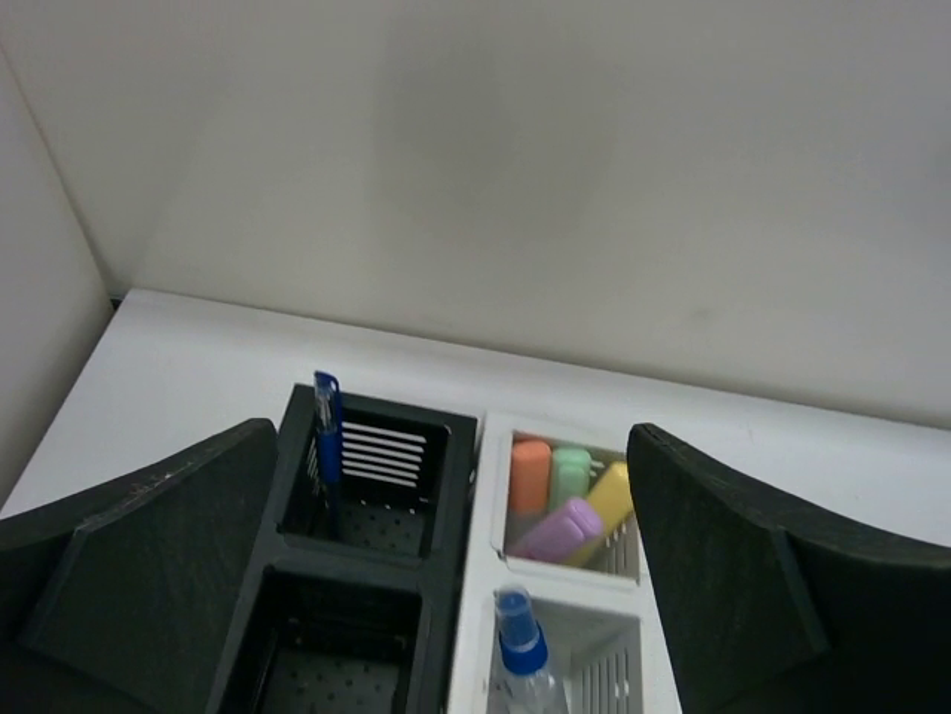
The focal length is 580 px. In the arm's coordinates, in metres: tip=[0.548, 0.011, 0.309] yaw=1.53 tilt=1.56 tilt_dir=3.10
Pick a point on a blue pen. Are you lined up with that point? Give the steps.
Blue pen: at (329, 402)
Where the gripper would land if lowered vertically: (381, 660)
Error right in the image ≈ -0.046 m
Error up in the image ≈ 0.102 m
Image right, in the arm's axes = (cos(yaw), sin(yaw)) = (cos(1.53), sin(1.53)) = (0.041, 0.999)
Image up, in the arm's axes = (-sin(yaw), cos(yaw)) = (-0.999, 0.041)
Move = error right × image right + error up × image up = -0.046 × (0.041, 0.999) + 0.102 × (-0.999, 0.041) = (-0.104, -0.042) m
New position = tip + move = (0.548, 0.011) + (-0.104, -0.042) = (0.444, -0.031) m
Distance to move = √((-0.104)² + (-0.042)²) = 0.112 m
Lined up (within 0.02 m)? 0.112 ≥ 0.02, so no
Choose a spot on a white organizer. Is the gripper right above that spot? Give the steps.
White organizer: at (596, 613)
Where the gripper would land if lowered vertically: (381, 660)
Error right in the image ≈ 0.100 m
Error up in the image ≈ 0.006 m
Image right, in the arm's axes = (cos(yaw), sin(yaw)) = (cos(1.53), sin(1.53)) = (0.041, 0.999)
Image up, in the arm's axes = (-sin(yaw), cos(yaw)) = (-0.999, 0.041)
Move = error right × image right + error up × image up = 0.100 × (0.041, 0.999) + 0.006 × (-0.999, 0.041) = (-0.002, 0.100) m
New position = tip + move = (0.548, 0.011) + (-0.002, 0.100) = (0.546, 0.111) m
Distance to move = √((-0.002)² + 0.100²) = 0.100 m
Lined up (within 0.02 m)? 0.100 ≥ 0.02, so no
